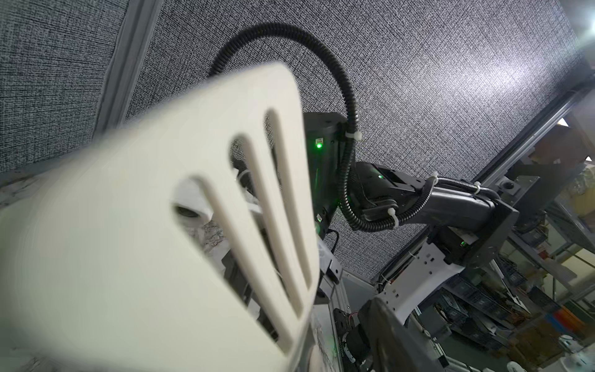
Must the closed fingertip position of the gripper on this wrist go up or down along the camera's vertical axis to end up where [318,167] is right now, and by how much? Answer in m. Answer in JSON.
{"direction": "up", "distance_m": 0.073}

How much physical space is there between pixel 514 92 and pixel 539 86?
0.237 feet

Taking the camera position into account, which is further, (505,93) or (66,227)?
(505,93)

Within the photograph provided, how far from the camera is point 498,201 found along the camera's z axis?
0.324m

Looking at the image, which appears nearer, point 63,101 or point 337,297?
point 63,101

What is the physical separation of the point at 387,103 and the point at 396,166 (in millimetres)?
185

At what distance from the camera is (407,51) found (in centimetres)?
53.5

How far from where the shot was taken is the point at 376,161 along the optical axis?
65.0 centimetres

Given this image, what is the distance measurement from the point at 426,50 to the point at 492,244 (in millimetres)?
466

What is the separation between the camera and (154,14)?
464mm

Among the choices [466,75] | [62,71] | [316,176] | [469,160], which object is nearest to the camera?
[316,176]

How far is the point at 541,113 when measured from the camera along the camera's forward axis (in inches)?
24.79

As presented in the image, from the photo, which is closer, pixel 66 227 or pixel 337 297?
pixel 66 227

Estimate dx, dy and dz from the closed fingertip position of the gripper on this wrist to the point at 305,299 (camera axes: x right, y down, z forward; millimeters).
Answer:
(0, -15, -20)

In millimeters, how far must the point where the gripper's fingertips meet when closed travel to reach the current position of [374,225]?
168

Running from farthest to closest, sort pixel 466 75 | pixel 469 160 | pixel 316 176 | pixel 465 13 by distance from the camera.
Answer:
pixel 469 160 → pixel 466 75 → pixel 465 13 → pixel 316 176

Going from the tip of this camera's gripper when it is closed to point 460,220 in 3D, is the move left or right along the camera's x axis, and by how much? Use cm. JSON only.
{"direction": "right", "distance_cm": 23.6}

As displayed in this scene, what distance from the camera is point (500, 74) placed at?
1.881ft

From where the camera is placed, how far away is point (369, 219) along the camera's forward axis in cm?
24.1

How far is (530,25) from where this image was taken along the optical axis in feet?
1.730

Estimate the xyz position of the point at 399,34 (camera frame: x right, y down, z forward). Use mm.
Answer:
(232, -366, 519)

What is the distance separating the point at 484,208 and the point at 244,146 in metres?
0.397

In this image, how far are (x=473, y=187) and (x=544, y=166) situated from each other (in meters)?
0.586

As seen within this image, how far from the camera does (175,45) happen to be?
49.3 centimetres

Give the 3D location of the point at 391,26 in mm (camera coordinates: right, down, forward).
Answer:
(208, -379, 511)

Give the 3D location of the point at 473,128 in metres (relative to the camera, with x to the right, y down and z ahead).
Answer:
(0.508, -0.177, 0.631)

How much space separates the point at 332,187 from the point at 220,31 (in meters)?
0.495
